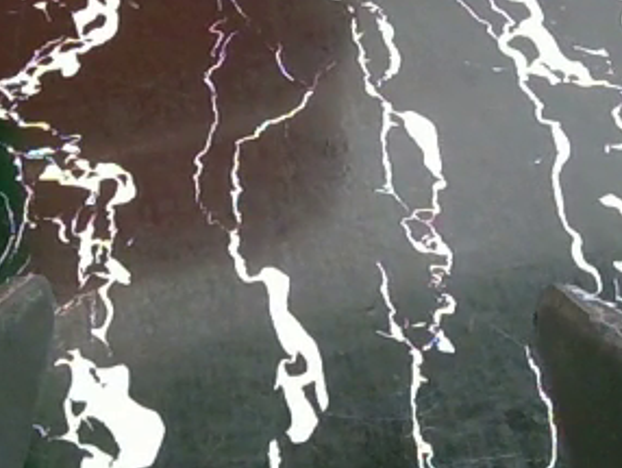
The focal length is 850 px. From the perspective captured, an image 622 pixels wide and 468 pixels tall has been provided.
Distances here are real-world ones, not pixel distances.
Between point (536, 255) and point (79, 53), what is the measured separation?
16.9 centimetres

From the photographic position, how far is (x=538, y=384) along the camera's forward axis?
23.4 centimetres

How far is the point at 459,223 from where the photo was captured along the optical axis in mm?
260

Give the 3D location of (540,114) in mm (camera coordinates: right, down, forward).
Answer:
(76, -40, 281)

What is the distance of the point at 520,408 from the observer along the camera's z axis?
0.757 ft

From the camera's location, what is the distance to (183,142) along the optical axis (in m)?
0.276

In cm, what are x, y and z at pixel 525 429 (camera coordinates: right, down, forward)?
(5.7, 5.2, 22.8)

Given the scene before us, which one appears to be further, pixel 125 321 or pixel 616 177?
pixel 616 177

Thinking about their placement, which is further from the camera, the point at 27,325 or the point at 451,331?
the point at 451,331

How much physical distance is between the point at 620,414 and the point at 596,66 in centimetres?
20.2

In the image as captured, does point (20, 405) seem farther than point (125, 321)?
No

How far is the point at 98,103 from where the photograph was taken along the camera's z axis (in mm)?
284

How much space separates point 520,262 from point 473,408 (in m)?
0.048

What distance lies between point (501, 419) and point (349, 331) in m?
0.048

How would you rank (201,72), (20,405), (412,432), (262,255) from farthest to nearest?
(201,72), (262,255), (412,432), (20,405)

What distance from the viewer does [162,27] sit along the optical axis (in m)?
0.300

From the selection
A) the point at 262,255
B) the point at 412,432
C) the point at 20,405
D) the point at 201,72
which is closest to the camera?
the point at 20,405

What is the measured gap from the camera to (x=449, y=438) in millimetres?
227

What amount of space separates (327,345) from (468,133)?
8.7 cm

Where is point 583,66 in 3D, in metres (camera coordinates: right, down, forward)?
(0.094, -0.058, 0.291)

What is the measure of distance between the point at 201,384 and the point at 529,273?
0.101 m

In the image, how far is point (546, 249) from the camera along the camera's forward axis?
25.5 cm

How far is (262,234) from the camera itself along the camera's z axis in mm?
258
